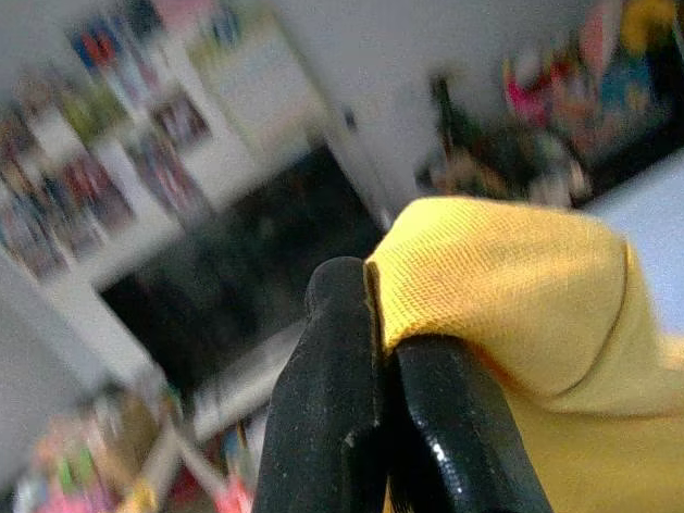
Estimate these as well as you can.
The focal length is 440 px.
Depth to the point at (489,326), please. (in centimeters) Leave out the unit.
7.0
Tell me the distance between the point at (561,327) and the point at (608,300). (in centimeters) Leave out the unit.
1.7
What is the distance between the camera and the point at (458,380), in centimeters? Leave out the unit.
6.2
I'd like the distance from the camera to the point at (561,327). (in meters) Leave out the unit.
0.073
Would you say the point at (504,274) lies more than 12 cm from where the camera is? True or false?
false
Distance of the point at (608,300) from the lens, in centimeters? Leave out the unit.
8.3
